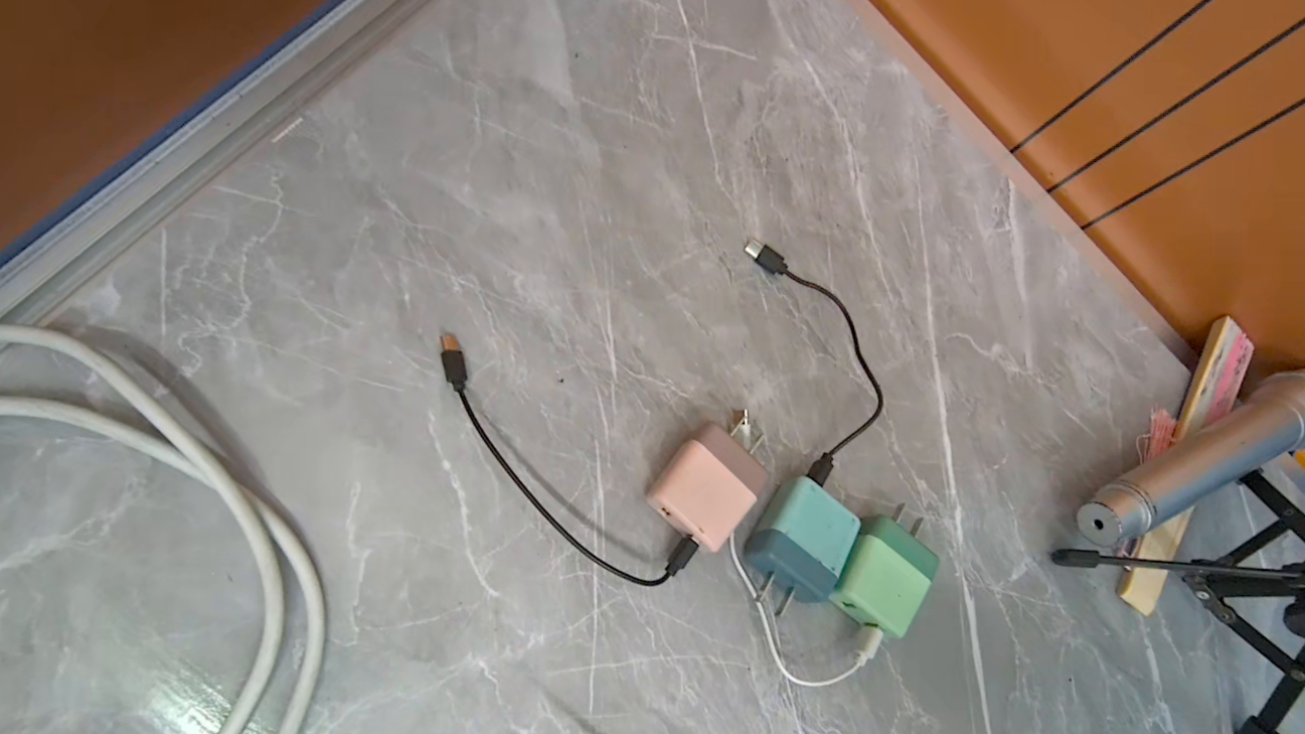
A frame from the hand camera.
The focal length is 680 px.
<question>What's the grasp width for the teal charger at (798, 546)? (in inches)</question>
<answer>Around 1.8 in</answer>
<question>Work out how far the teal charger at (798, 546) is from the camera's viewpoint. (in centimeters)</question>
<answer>Around 32.5 cm</answer>
